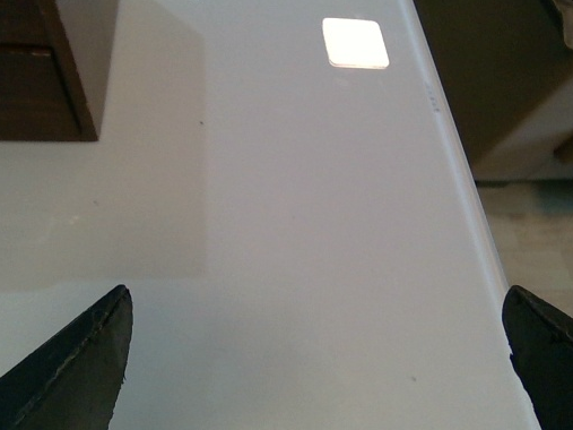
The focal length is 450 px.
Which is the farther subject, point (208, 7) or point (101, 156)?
point (208, 7)

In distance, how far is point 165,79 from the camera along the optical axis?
482 millimetres

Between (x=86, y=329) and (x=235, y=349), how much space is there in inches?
11.56

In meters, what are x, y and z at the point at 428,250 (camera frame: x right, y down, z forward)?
(0.139, 0.034, 0.442)

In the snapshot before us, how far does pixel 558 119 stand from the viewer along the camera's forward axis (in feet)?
3.65

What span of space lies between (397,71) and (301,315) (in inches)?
13.41

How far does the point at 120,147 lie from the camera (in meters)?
0.43

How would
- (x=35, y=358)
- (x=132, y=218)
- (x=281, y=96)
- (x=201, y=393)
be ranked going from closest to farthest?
(x=35, y=358) → (x=201, y=393) → (x=132, y=218) → (x=281, y=96)

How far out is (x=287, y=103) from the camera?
50.0 centimetres

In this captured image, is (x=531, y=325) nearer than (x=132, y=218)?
Yes

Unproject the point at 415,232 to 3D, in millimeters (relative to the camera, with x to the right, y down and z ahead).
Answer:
(127, 17, 450)

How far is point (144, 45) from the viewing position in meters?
0.50

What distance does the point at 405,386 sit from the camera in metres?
0.37

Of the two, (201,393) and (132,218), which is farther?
(132,218)

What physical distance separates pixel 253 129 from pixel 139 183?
0.433 ft

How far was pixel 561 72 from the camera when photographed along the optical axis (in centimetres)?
97.1

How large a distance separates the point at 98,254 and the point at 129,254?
0.082 ft

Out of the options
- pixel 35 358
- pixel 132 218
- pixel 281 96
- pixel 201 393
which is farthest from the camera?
pixel 281 96

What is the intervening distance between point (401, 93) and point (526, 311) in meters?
0.49

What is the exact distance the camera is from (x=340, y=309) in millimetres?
395

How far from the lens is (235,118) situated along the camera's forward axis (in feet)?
1.56

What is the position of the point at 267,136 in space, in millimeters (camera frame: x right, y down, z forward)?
(-20, -83, 472)

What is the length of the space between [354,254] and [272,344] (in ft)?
0.38
